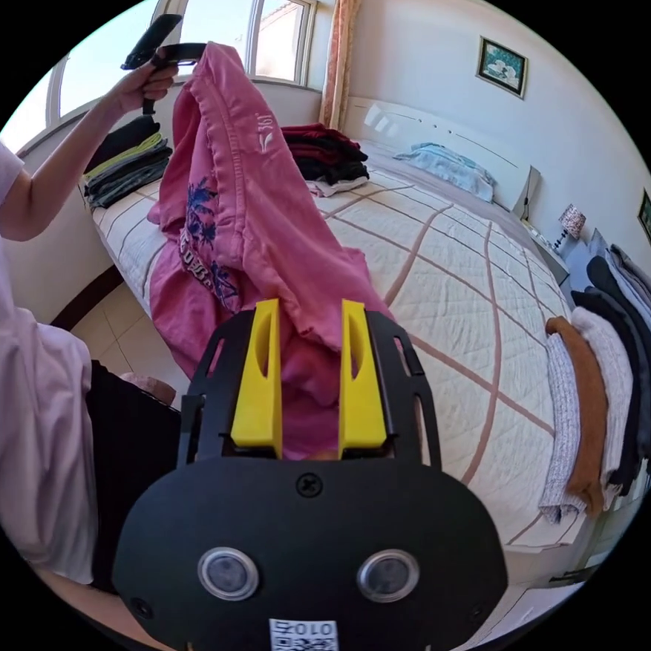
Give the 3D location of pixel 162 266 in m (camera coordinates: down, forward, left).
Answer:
(-0.083, 0.227, 0.224)

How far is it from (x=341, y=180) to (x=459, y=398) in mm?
537

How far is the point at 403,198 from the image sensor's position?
548mm

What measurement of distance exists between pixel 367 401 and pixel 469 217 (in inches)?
33.65

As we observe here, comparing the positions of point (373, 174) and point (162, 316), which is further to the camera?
point (373, 174)

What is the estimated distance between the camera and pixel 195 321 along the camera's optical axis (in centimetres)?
20.7

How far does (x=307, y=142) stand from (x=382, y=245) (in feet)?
1.03

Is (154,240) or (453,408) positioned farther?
(154,240)

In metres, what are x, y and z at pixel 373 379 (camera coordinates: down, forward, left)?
(0.021, 0.077, -0.019)

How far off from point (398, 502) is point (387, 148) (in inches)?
84.13

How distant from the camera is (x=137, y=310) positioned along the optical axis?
80.1cm

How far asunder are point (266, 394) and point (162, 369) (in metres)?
0.89

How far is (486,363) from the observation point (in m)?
0.22

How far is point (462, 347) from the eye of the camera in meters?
0.23

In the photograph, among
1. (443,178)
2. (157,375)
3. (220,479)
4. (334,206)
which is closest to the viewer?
(220,479)

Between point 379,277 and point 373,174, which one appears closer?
point 379,277

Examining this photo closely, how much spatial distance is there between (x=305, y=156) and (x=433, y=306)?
430 millimetres

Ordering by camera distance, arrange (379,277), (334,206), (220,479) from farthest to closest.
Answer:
(334,206) > (379,277) > (220,479)

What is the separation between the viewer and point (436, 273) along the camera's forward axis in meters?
0.32

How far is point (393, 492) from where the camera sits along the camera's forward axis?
0.04 meters

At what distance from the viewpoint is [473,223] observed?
0.58 m

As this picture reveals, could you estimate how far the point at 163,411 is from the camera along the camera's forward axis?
20.1 centimetres

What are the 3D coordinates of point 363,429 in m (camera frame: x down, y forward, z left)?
(0.034, 0.063, -0.013)
